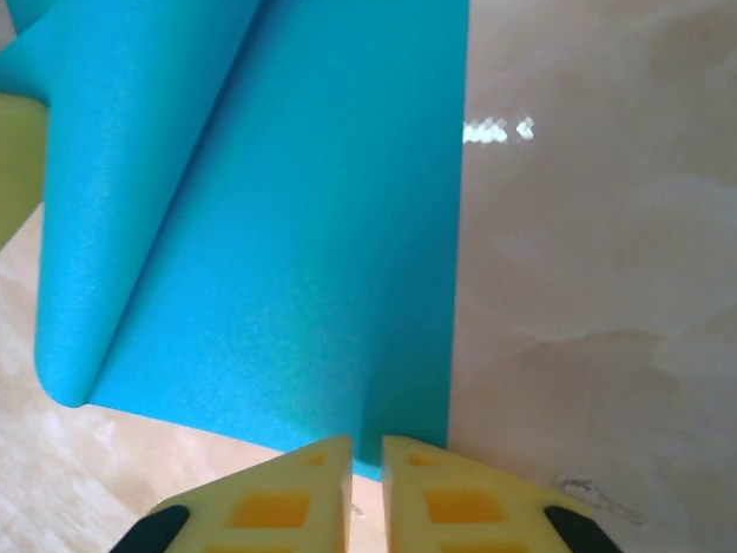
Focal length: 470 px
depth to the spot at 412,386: 85 millimeters.
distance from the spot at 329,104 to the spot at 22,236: 102 millimeters.
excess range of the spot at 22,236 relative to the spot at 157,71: 57 millimeters.
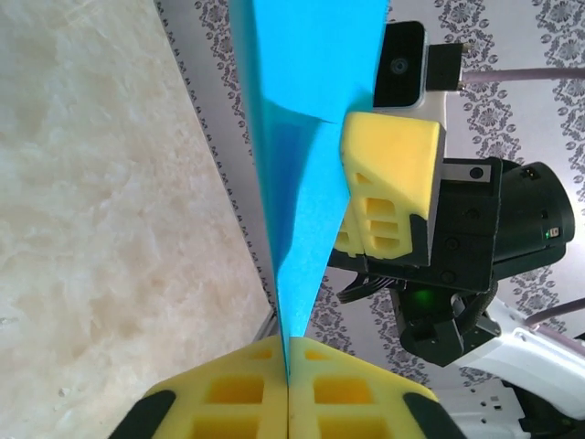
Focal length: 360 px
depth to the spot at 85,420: 290 millimeters.
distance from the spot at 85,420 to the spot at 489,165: 342 millimeters.
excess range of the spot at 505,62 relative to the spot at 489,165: 431 millimeters.
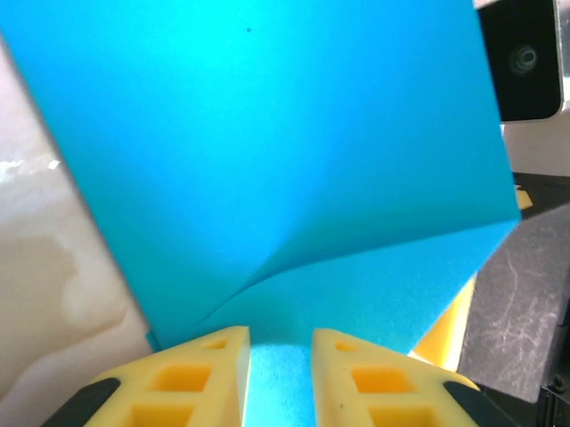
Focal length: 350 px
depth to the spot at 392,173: 87 millimeters.
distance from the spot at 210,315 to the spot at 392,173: 56 millimeters.
